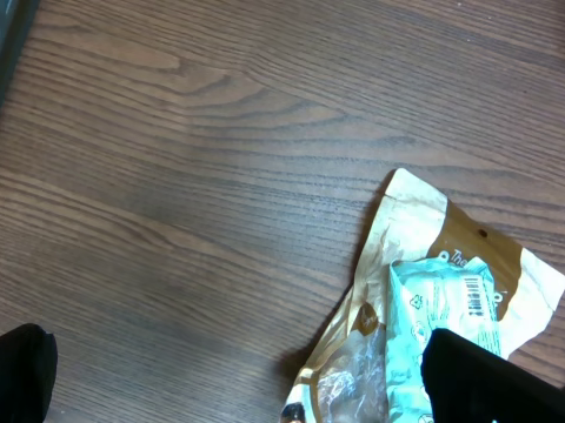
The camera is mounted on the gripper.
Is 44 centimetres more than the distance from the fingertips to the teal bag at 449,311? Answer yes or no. Yes
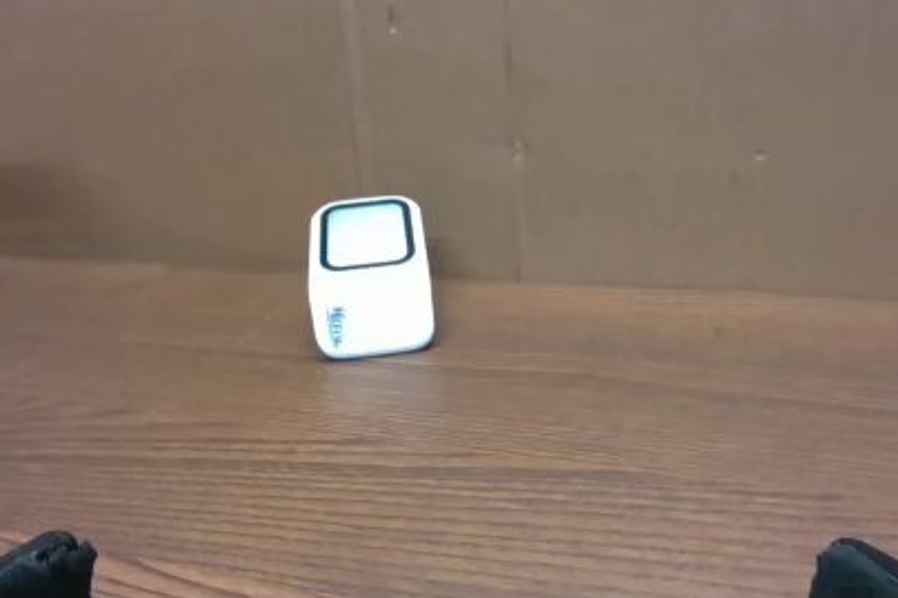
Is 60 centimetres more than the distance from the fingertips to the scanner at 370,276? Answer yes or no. Yes
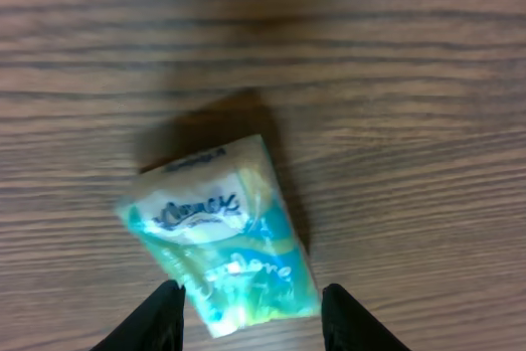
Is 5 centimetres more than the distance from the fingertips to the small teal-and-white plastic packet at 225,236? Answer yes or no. Yes
